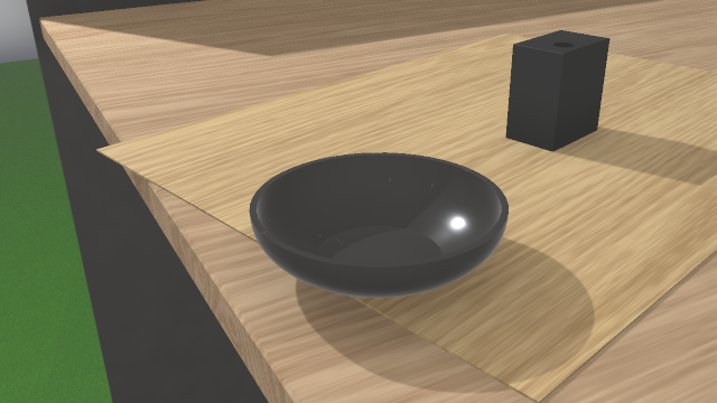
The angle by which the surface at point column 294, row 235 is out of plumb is 56 deg.
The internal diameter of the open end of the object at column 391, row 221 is 12.1 cm.
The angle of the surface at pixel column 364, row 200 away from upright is 53 deg.
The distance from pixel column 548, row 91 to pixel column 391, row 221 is 16.6 cm.
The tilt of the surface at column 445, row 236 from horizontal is 27 deg.
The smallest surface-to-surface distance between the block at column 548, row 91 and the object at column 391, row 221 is 12.9 cm.
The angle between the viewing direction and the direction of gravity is 64 deg.
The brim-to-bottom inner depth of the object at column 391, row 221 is 3.2 cm.
